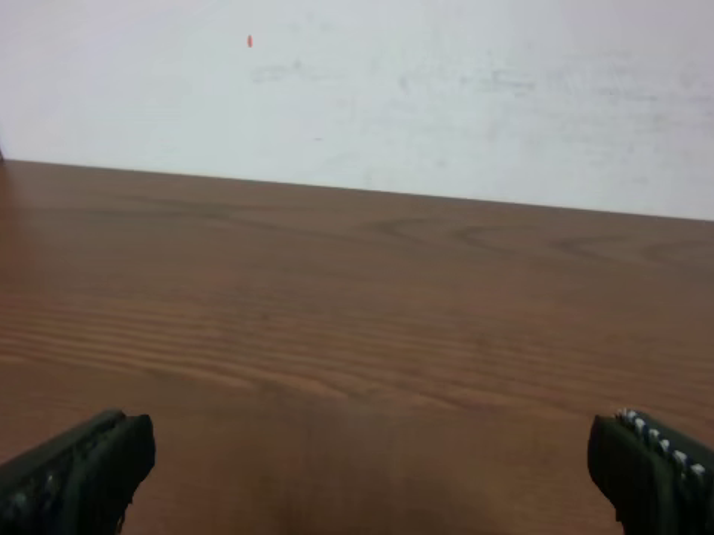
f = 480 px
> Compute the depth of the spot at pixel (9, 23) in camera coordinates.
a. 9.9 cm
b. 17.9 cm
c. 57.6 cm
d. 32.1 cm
c
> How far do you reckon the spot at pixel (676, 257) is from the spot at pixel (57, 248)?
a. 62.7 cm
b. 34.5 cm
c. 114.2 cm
a
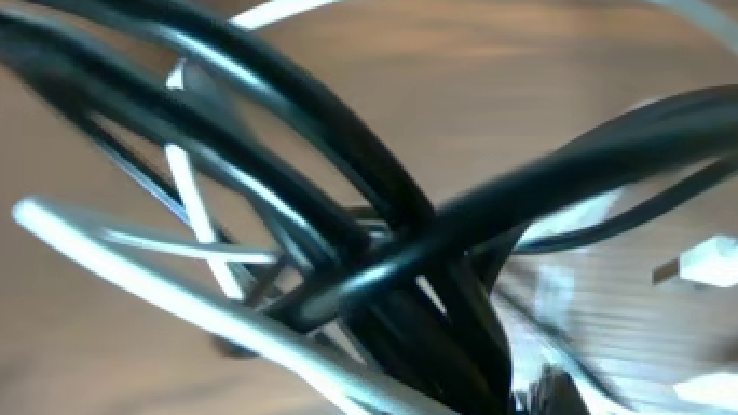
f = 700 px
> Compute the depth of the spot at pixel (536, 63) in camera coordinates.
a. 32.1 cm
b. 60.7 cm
a
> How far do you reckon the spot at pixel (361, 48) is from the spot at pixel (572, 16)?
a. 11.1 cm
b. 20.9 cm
a
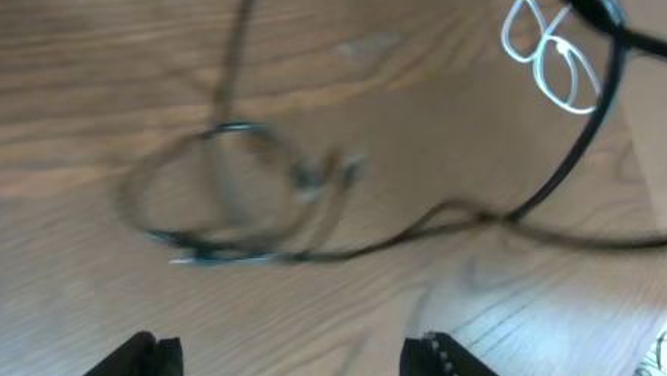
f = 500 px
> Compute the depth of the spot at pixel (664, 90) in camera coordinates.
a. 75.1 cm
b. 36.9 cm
a
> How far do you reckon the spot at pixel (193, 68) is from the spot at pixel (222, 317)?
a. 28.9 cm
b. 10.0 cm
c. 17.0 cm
c
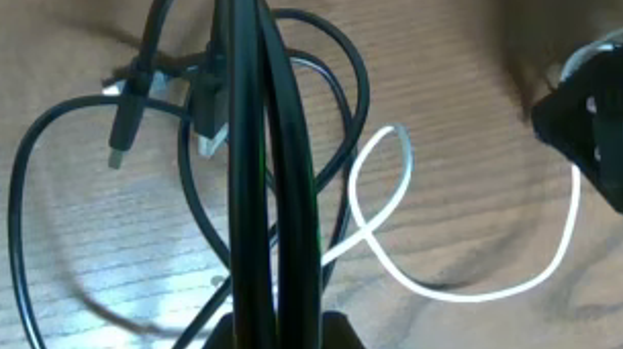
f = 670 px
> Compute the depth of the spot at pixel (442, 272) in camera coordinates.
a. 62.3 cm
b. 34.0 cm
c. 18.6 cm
b
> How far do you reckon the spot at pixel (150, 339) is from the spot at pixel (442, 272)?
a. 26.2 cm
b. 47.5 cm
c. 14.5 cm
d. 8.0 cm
c
